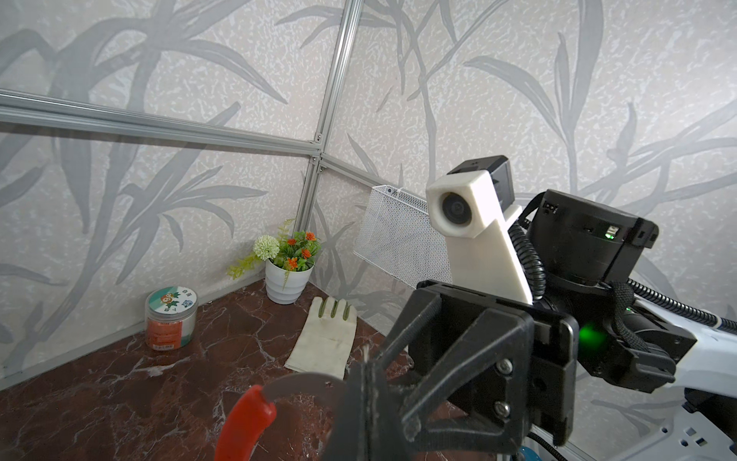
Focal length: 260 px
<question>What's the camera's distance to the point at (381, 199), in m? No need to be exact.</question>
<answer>Close to 0.68 m.</answer>
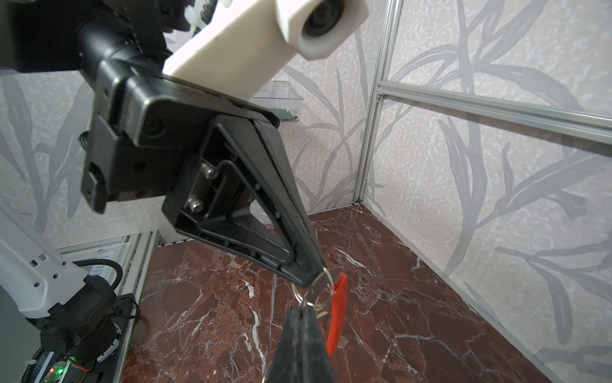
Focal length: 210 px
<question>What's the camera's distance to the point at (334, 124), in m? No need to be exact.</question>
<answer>Close to 0.72 m.</answer>
